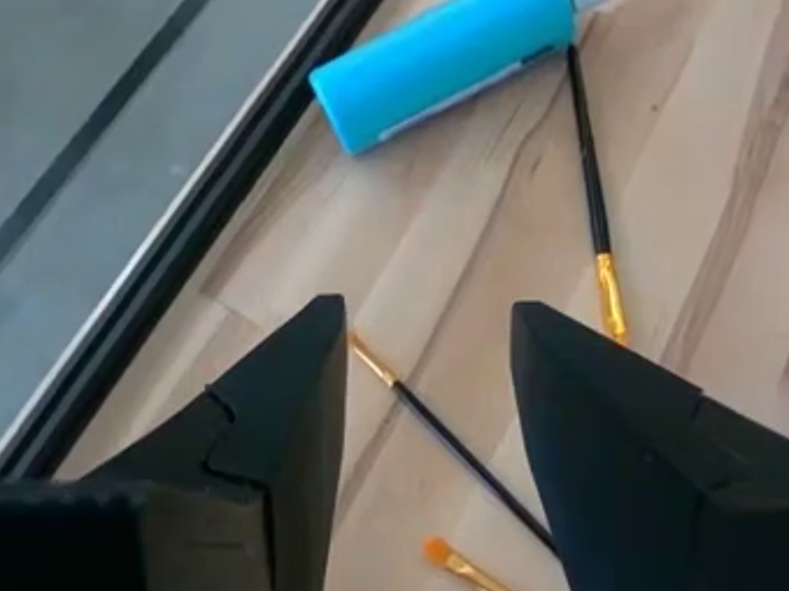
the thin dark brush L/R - right
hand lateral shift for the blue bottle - 3 cm right
